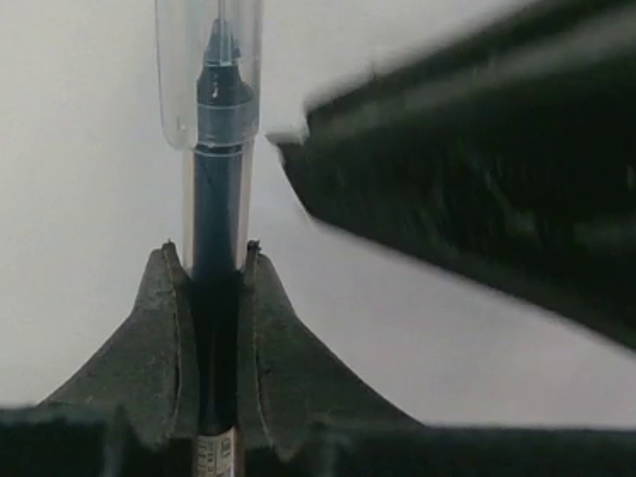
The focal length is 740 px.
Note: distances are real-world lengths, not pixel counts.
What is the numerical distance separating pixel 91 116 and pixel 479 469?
163mm

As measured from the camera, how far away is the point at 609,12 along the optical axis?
0.10 meters

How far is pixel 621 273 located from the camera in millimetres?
98

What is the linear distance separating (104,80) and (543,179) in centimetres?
12.0

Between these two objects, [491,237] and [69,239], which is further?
[69,239]

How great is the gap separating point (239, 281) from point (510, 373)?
221 mm

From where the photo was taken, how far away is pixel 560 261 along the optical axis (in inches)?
3.91

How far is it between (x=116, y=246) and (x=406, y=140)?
12.5 cm

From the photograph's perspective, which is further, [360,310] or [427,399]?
[427,399]

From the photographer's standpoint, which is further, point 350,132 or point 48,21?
point 48,21

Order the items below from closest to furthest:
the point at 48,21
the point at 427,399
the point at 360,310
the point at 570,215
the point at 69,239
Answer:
the point at 570,215 < the point at 48,21 < the point at 69,239 < the point at 360,310 < the point at 427,399

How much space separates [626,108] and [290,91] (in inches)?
4.99

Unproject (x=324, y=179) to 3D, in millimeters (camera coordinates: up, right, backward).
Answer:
(8, 1, -103)

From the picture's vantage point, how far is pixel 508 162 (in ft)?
0.31

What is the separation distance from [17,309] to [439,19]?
145 millimetres

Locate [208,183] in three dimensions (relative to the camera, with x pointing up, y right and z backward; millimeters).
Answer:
(8, -16, -102)

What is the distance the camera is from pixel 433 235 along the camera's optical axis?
0.337ft

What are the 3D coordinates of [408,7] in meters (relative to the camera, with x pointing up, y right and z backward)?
(0.065, 0.025, -0.208)

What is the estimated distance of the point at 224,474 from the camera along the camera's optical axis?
10.6cm

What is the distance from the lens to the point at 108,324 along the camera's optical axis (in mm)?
212

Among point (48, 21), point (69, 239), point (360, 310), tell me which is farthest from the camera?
point (360, 310)

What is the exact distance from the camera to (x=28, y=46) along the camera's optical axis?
0.536 ft

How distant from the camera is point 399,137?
96 mm
